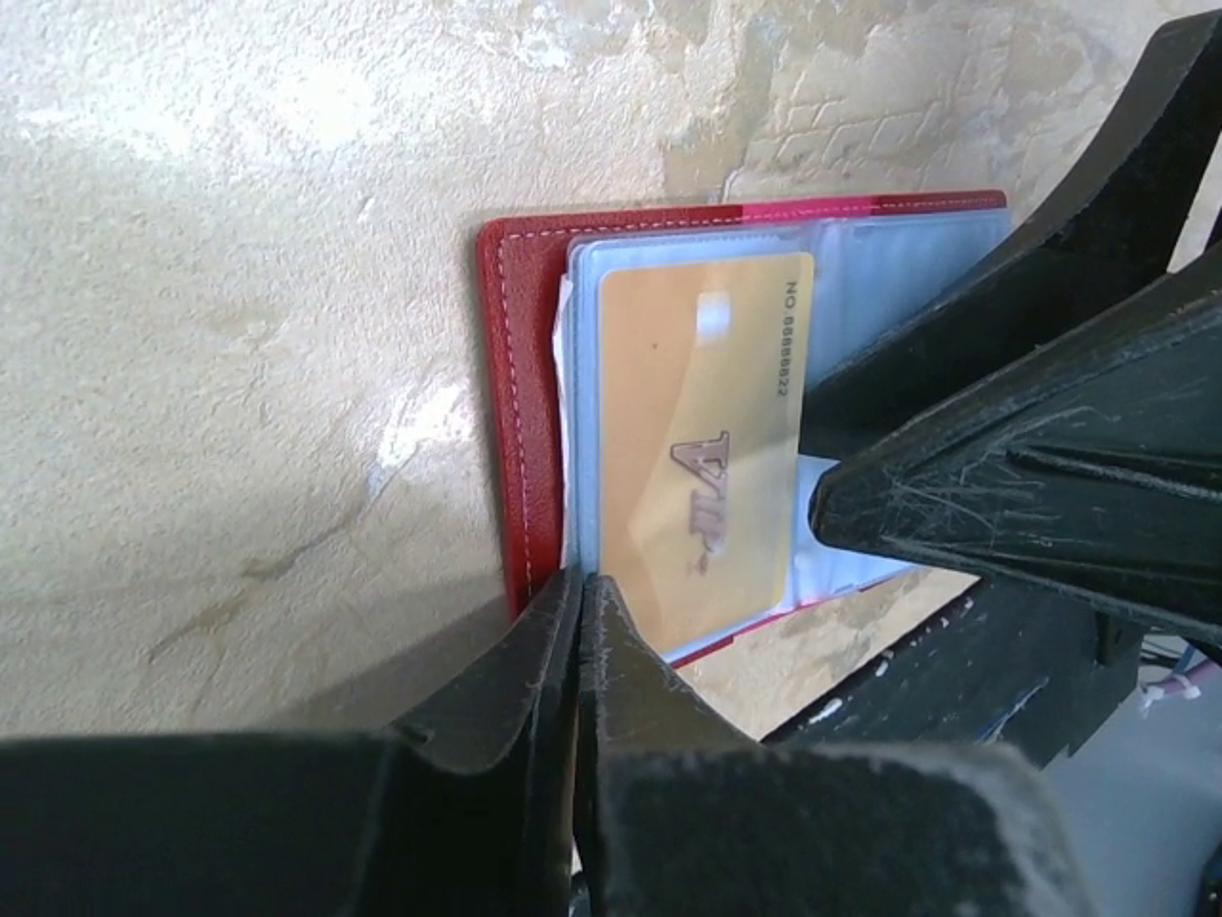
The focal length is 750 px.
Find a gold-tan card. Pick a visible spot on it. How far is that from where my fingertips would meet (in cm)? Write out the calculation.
Where the fingertips would meet: pixel (582, 588), depth: about 14.8 cm
Gold-tan card: pixel (701, 342), depth: about 14.8 cm
Forward = object depth - fingertip depth = 14.8 - 14.8 = 0.0 cm
Right of the fingertips: about 2.4 cm
Down from the fingertips: about -4.9 cm
Distance = sqrt(forward^2 + right^2 + down^2) = sqrt(0.0^2 + 2.4^2 + (-4.9)^2) = 5.5 cm
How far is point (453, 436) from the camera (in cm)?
13.2
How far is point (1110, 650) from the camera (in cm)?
32.1
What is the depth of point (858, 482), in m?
0.131
